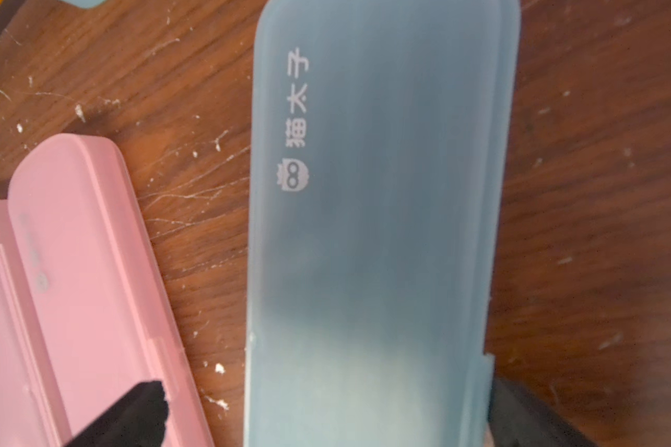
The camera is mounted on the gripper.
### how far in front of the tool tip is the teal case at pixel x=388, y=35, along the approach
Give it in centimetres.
3.4

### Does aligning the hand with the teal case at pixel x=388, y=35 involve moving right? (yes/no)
Yes

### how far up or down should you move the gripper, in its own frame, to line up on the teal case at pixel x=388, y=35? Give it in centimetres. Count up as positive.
8.4

